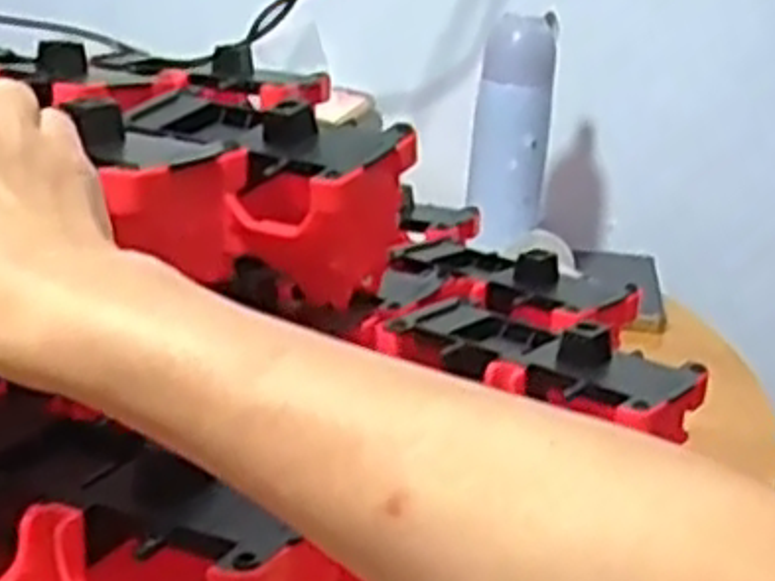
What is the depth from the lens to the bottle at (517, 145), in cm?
94.8
